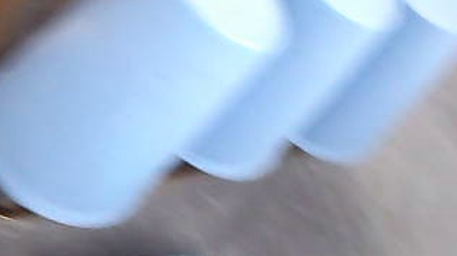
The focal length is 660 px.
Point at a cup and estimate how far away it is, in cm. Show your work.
Location: (82, 118)
Endpoints: (64, 11), (191, 139)
Span in the image = sqrt((191 - 64)**2 + (139 - 11)**2) = 180 px
Real span ~ 6.7 cm
Distance from the camera = focal length * real span / span in the image = 660 * 6.7 / 180 = 24.6 cm
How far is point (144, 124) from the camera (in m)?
0.235
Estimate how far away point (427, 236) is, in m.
0.459
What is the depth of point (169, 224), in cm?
34.9
